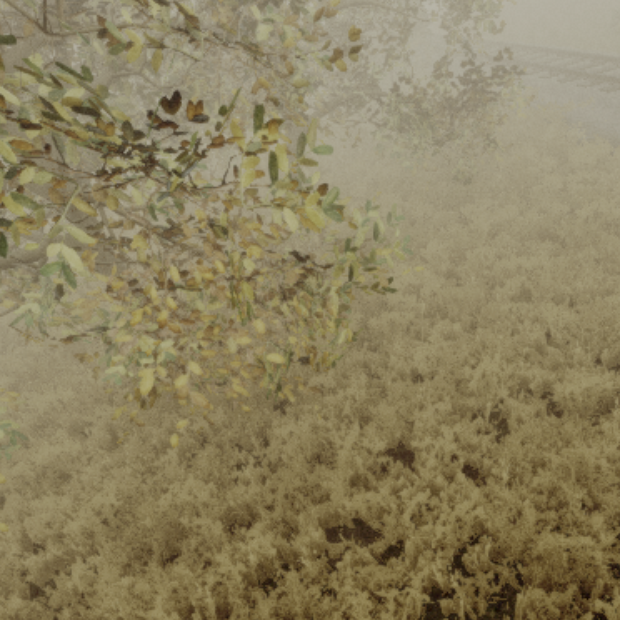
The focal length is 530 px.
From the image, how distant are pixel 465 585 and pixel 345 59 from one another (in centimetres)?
1403

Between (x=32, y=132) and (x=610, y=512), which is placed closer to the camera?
(x=32, y=132)

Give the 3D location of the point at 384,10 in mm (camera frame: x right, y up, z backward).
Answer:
(1893, 7054, -14113)

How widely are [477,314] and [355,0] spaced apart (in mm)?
7194

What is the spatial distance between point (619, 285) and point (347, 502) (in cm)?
529

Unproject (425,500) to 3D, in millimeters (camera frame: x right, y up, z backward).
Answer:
(1144, -1881, -4926)

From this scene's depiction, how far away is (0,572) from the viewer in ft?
17.6

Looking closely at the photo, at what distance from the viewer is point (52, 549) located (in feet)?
18.0

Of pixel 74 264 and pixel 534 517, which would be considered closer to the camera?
pixel 74 264

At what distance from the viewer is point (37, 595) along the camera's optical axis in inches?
215

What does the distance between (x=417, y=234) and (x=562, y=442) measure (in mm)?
5579

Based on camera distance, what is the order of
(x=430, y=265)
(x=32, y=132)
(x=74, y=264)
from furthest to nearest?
(x=430, y=265)
(x=32, y=132)
(x=74, y=264)

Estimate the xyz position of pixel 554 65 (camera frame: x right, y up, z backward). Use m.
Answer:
(7.71, 7.45, -17.45)

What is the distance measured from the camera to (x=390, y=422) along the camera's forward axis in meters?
5.85

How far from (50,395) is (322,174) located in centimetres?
863

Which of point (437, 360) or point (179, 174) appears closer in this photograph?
point (179, 174)

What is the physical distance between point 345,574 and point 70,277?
3366mm

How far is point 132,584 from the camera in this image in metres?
5.00

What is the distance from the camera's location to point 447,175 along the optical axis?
12435mm

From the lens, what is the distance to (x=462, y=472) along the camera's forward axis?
555cm

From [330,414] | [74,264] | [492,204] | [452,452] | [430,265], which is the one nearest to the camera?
[74,264]

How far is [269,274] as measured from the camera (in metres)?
5.13

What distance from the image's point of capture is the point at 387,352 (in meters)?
7.54
